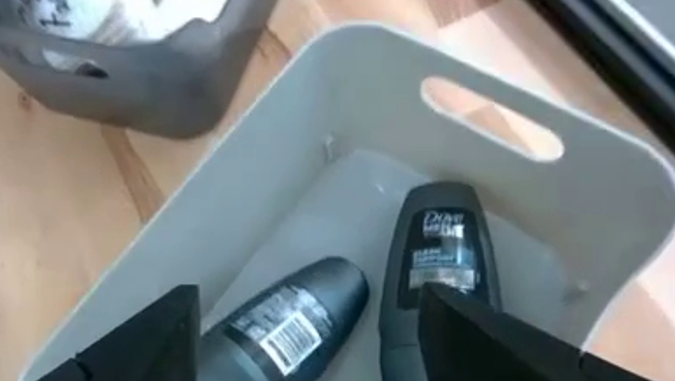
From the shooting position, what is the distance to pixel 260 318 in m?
0.223

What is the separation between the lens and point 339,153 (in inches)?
11.04

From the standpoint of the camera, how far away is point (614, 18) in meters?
0.304

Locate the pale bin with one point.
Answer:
[533, 143]

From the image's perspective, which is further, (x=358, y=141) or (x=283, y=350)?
(x=358, y=141)

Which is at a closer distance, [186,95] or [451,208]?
[451,208]

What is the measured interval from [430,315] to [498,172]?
5.99 inches

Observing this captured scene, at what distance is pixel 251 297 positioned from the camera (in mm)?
257

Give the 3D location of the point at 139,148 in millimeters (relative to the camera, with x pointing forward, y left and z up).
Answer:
(302, 108, 23)

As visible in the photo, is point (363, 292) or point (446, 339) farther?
point (363, 292)

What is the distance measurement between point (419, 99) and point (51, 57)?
16.8cm

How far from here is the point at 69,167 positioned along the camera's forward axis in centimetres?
29.9

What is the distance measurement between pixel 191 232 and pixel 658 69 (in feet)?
0.765

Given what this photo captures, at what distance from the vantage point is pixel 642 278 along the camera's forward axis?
25.8 centimetres

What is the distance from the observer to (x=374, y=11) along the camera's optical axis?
33.8cm

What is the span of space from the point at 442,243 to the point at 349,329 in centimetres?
5.3

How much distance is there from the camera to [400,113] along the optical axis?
25.2 cm

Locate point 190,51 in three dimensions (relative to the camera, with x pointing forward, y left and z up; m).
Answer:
(0.241, 0.063, 0.059)
